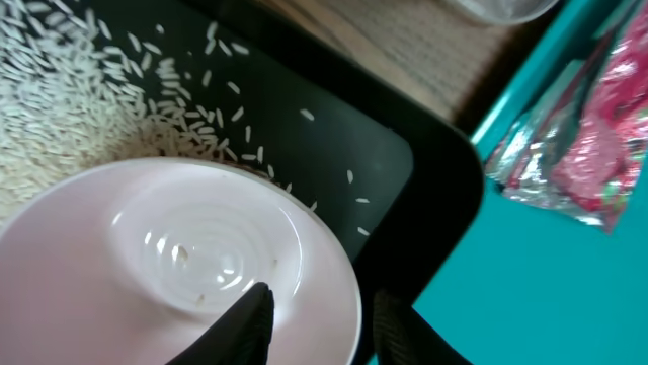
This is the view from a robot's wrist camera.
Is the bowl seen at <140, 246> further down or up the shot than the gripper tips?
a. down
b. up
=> b
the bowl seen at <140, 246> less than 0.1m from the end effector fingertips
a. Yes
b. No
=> a
